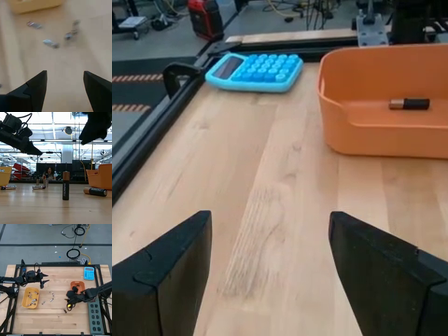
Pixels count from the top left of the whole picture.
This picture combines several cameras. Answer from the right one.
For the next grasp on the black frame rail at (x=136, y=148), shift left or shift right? Left
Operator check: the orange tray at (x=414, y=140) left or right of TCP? Right
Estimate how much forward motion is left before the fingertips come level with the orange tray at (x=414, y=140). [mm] About 212 mm
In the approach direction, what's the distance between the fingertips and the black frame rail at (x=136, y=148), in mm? About 299 mm
